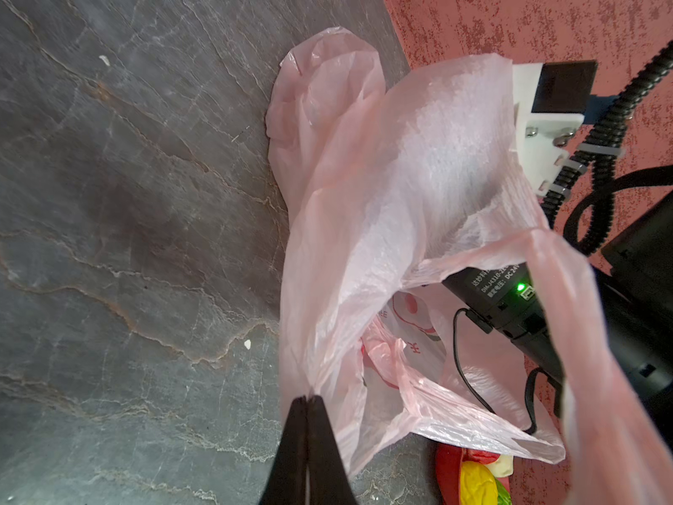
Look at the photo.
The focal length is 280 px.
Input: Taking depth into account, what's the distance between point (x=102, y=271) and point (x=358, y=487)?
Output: 29.0 centimeters
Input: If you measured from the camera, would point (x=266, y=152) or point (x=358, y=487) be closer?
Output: point (x=266, y=152)
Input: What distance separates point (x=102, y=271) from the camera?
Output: 14.0 centimeters
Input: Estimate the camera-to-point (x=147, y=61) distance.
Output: 17.1 centimeters
